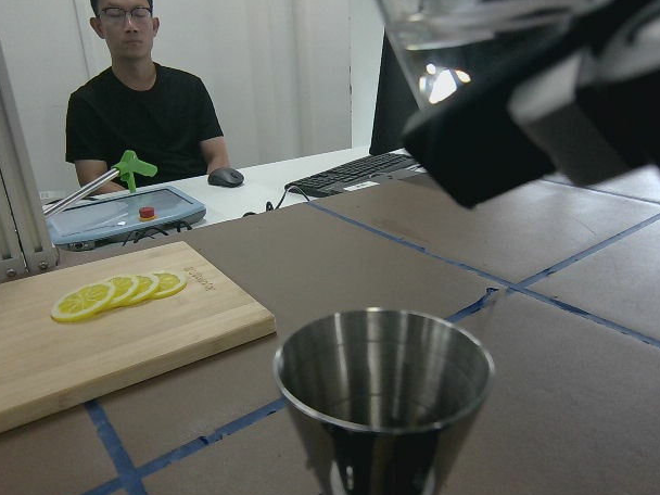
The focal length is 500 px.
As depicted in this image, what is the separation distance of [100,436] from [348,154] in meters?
1.368

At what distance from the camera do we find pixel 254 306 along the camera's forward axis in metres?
0.469

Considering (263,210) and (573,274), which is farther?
(263,210)

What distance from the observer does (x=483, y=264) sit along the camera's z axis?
580 millimetres

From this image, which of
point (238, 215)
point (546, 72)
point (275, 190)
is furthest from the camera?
point (275, 190)

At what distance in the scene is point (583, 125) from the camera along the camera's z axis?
6.8 cm

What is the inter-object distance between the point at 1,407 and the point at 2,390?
0.071 feet

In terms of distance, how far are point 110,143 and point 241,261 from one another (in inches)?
48.13

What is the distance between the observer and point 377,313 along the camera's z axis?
0.450 ft

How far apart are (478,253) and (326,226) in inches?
8.56

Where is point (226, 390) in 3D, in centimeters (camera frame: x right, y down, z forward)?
(-7.9, 10.9, 38.5)

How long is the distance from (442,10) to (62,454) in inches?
13.96

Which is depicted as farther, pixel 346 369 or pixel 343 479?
pixel 346 369

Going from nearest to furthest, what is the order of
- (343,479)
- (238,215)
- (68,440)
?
(343,479)
(68,440)
(238,215)

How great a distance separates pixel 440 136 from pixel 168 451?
30.8 centimetres

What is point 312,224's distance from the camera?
725 millimetres

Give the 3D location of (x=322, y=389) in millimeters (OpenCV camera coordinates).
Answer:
(-2, 38, 134)

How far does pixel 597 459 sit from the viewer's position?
308mm

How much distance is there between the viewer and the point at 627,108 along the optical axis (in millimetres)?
63

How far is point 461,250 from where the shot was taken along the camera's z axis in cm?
61.9

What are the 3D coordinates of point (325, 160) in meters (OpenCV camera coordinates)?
(-0.015, -0.271, 1.569)

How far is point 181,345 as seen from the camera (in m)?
0.413

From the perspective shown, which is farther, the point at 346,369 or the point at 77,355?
the point at 77,355
